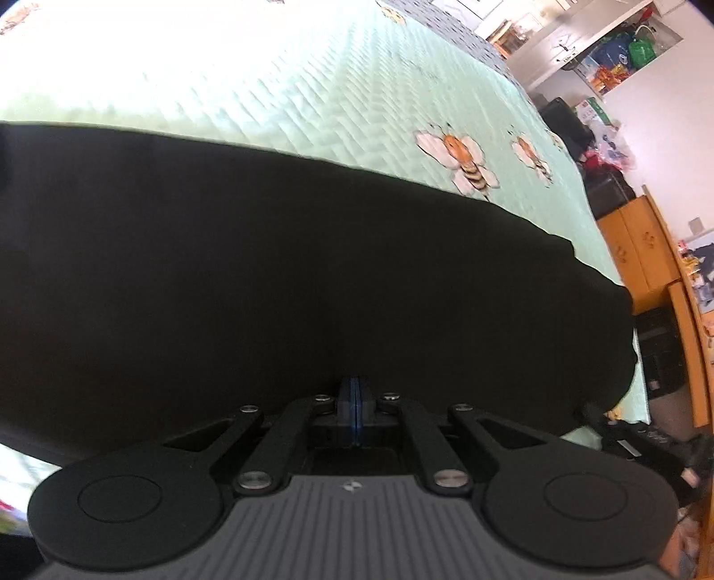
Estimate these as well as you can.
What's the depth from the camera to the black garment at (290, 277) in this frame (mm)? 162 millimeters.
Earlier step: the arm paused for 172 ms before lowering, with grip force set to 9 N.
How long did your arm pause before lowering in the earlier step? 172 ms
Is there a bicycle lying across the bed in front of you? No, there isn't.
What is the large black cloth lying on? The black cloth is lying on a pale green quilted cover.
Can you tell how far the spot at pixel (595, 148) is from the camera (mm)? 1313 millimeters.
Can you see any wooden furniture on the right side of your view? Yes, there is orange-brown wooden furniture on the right.
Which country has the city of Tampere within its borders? Finland
